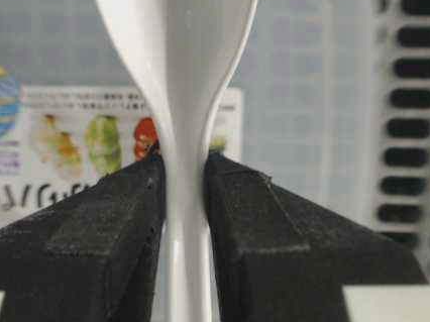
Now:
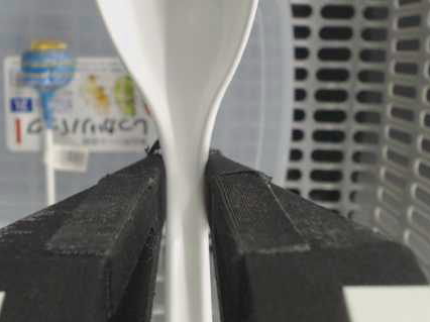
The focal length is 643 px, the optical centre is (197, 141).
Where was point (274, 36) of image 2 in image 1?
[346, 48]
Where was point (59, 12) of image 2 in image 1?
out of view
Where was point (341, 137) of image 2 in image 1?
[421, 183]
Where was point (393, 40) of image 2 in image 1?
out of view
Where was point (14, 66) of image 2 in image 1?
out of view
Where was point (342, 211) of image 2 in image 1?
hidden
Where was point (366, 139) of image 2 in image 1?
out of view
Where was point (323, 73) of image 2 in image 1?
[398, 91]
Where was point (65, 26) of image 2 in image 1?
[3, 34]
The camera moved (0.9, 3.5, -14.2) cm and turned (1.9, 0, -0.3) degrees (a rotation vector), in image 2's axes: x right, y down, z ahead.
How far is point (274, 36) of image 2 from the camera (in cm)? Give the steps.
In image 1: (346, 48)
Lens distortion: small
Without the rotation = (346, 48) rotated by (-1.9, 0, 0.3) degrees = (346, 70)
Parallax in x = 346 − 274 = 72 px
Pixels from centre = 346 − 197 = 149 px
Depth = (focal length × move right − pixels from centre × move ahead) ÷ parallax = (643 × 0.9 − 149 × (-14.2)) ÷ 72 = (578.7 − (-2115.8)) ÷ 72 = 2694.5 ÷ 72 = 37.4 cm
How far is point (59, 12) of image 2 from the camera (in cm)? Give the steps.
In image 1: out of view, so can't triangulate
Depth by eye ≈ 35.9 cm
